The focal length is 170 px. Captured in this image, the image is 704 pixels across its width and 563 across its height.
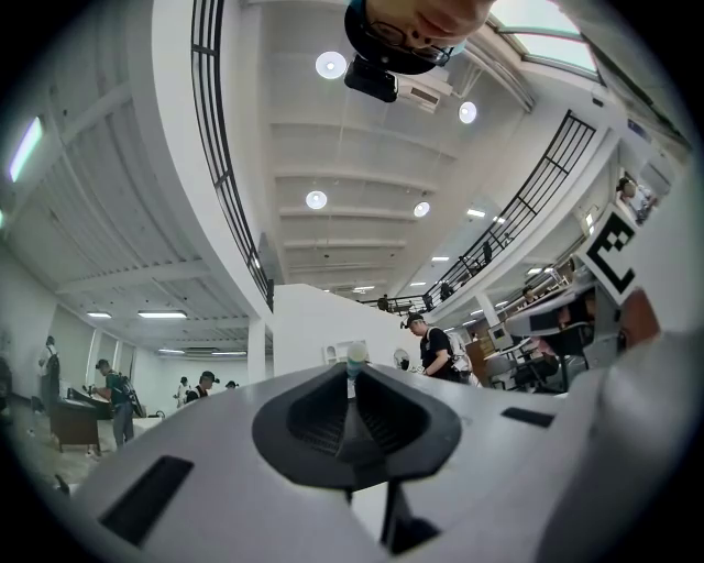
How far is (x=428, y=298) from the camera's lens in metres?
7.329

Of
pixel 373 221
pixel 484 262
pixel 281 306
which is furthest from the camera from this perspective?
pixel 373 221

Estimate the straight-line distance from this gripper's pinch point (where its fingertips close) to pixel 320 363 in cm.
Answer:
389.4

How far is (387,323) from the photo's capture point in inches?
175.64

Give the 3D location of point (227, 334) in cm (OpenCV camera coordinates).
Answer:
(-366.0, 159.8, 411.3)

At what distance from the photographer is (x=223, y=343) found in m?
4.383

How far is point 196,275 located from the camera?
1.654 metres

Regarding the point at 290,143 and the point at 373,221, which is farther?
the point at 373,221

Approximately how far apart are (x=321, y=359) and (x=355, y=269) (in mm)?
6059

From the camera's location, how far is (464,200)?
16.318 feet

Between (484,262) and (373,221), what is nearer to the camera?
(484,262)

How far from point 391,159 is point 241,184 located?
14.360 ft

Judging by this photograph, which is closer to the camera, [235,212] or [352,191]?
[235,212]

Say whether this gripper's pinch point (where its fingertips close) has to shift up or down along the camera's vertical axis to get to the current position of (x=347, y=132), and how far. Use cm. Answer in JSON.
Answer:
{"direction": "up", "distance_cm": 412.4}

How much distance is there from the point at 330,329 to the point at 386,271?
6604mm

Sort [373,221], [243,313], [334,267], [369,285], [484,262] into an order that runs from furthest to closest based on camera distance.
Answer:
[369,285] → [334,267] → [373,221] → [484,262] → [243,313]

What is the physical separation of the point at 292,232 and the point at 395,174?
14.628 feet

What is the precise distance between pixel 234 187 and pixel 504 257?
20.761 feet

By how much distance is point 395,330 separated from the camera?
4.411 m

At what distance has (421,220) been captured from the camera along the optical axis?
7012mm

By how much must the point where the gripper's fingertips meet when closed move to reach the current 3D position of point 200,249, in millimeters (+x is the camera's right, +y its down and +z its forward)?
(-1540, -375, 1227)

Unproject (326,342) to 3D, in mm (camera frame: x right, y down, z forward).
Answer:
(-603, 1468, 3781)

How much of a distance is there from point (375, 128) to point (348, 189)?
219.3 centimetres

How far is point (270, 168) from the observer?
3.862 metres

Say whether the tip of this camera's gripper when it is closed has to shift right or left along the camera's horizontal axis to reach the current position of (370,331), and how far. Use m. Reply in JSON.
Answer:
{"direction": "right", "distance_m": 0.468}

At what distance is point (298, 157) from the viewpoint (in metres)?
4.041

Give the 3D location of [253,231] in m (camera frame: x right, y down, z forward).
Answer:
(-2.331, -1.173, 3.550)
